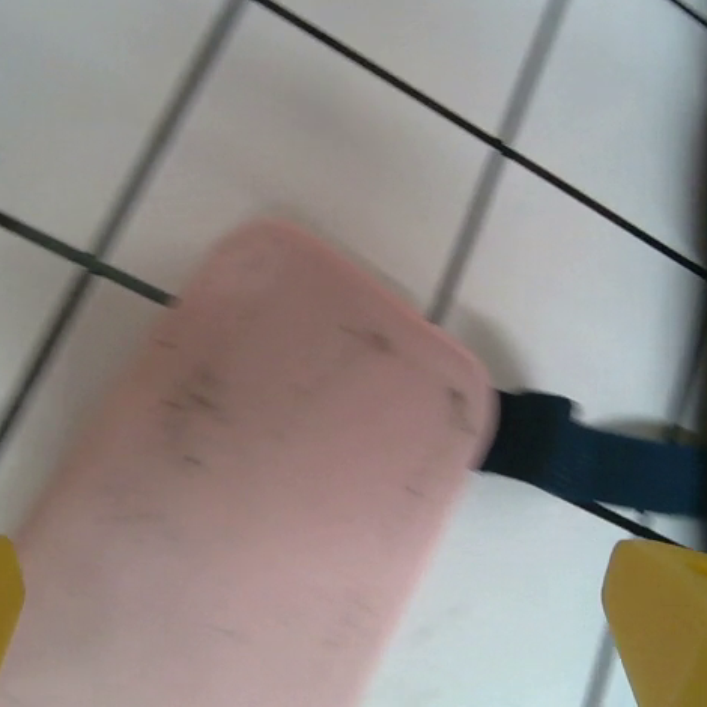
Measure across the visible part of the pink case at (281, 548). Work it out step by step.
Physical size ~ 8.8 cm
Opposite edges: (91, 432), (396, 619)
Apparent size = sqrt((396 - 91)**2 + (619 - 432)**2) = 358 px
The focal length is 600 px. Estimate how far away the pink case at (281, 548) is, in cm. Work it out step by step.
Depth = focal length * physical size / apparent size = 600 * 8.8 / 358 = 14.7 cm
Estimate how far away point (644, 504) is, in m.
0.20
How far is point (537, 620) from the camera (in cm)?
18.9
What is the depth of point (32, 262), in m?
0.16
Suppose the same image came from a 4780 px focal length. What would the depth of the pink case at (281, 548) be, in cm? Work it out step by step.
Depth = focal length * physical size / apparent size = 4780 * 8.8 / 358 = 117.5 cm
